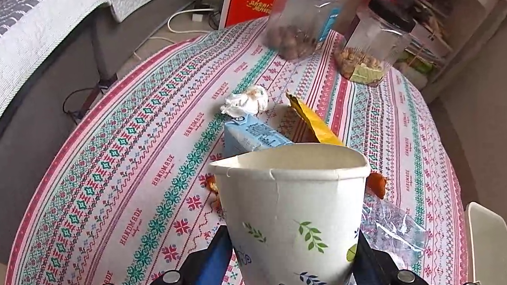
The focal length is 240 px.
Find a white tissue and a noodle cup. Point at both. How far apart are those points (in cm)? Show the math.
White tissue: at (252, 102), depth ≈ 27.3 cm
Noodle cup: at (290, 201), depth ≈ 7.9 cm
Gap across the image ≈ 10.4 cm
Depth gap = 27.3 - 7.9 = 19.4 cm
Total distance = √(gap across the image² + depth gap²) = √(10.4² + 19.4²) = 22.0 cm
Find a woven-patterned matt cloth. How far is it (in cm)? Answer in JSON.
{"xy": [123, 203], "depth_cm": 19.8}
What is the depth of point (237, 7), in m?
0.76
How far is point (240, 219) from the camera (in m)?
0.09
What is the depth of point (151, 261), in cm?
18.3
